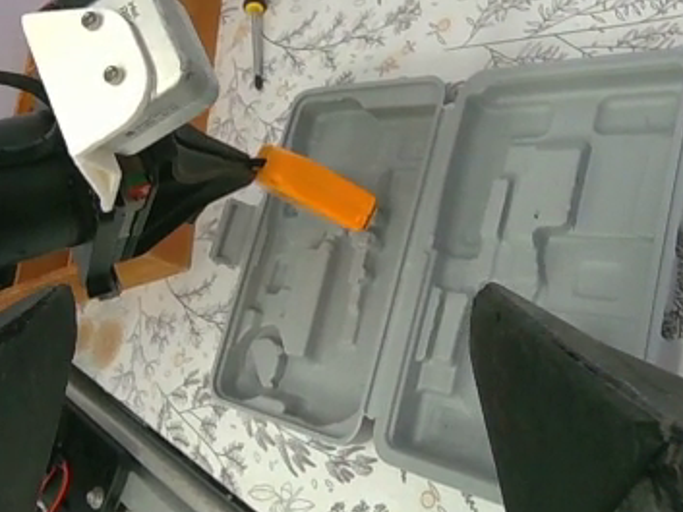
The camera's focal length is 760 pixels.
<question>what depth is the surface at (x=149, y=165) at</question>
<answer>That's 26.4 cm.</answer>
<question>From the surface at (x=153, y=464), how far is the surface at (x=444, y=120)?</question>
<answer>Close to 29.3 cm.</answer>
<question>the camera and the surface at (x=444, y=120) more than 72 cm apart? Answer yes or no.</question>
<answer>No</answer>
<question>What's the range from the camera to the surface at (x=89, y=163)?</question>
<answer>Approximately 22.8 cm.</answer>
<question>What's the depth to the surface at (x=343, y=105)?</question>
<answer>Around 46.7 cm.</answer>
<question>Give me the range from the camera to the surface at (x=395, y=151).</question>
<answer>43.6 cm.</answer>
